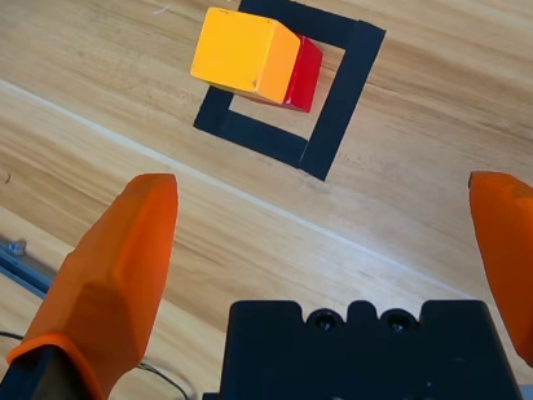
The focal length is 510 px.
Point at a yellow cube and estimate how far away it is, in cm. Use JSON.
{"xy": [245, 55], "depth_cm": 25.6}
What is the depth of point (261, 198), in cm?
33.4
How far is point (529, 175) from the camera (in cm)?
28.8
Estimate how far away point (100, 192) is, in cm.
37.1
